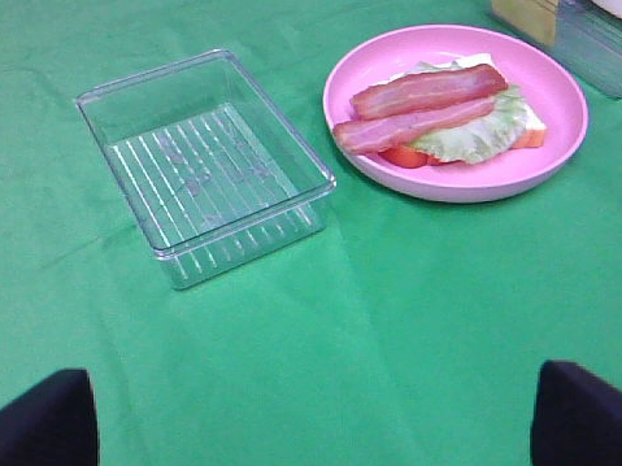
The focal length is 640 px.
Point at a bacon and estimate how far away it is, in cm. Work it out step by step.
Location: (435, 88)
Edges: (351, 103), (503, 78)
Apparent span = √((503 − 351)² + (103 − 78)²) = 154 px
Physical span ≈ 12.7 cm
Distance from the camera = focal length × physical span / apparent span = 640 × 12.7 / 154 = 52.8 cm
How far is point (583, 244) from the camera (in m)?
0.459
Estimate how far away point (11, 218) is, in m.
0.486
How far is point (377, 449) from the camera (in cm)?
36.5
